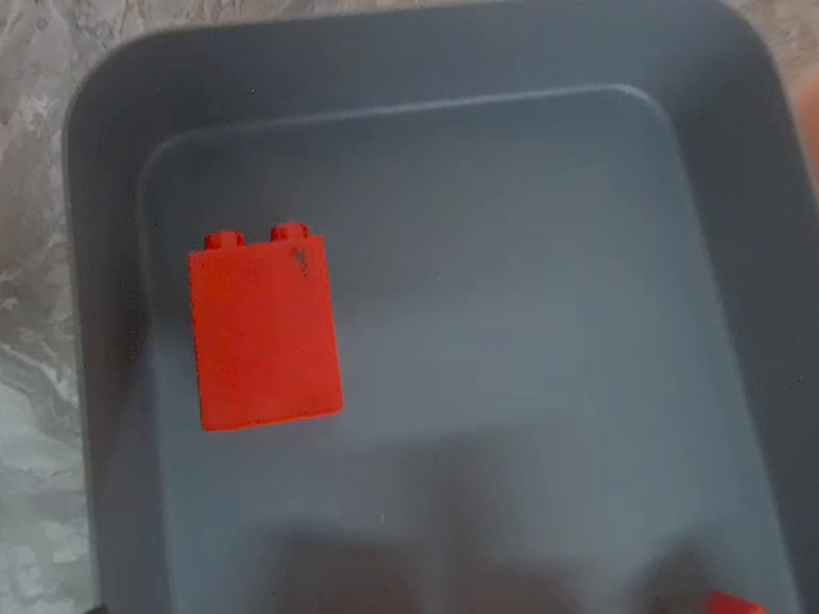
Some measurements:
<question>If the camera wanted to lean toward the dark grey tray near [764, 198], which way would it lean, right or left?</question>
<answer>right</answer>
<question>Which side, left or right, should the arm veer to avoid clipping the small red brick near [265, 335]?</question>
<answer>right</answer>
